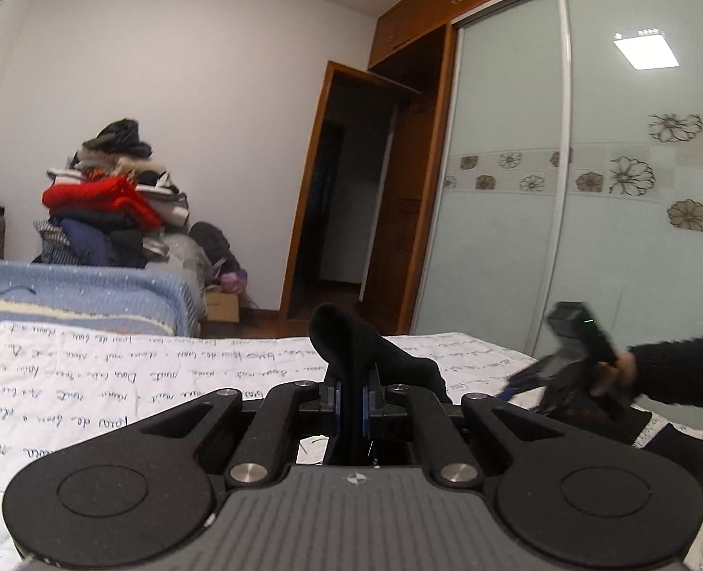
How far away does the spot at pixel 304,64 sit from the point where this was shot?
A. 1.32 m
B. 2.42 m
B
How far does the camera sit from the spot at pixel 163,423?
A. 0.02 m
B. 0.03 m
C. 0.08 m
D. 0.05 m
C
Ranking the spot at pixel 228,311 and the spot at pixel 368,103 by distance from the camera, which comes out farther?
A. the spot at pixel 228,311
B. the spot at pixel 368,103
B
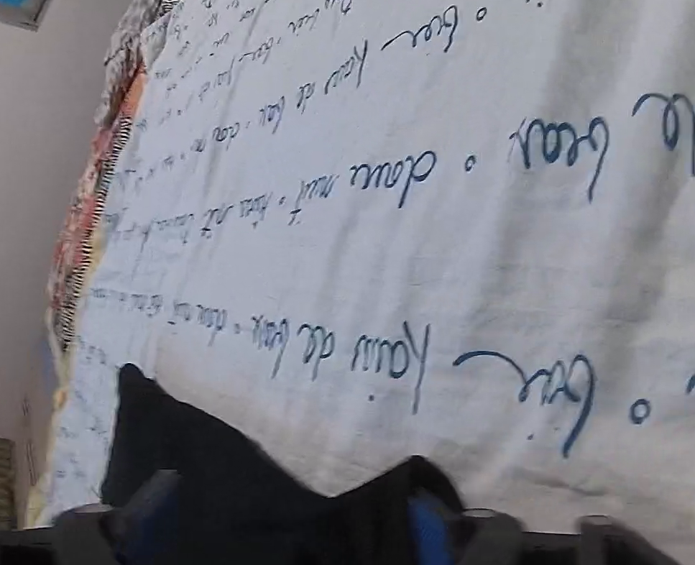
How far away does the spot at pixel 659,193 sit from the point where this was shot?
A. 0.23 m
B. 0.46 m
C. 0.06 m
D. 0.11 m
D
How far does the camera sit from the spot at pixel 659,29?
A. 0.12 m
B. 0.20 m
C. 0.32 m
A
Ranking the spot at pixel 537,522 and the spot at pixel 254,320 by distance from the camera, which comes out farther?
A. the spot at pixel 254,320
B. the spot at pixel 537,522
A
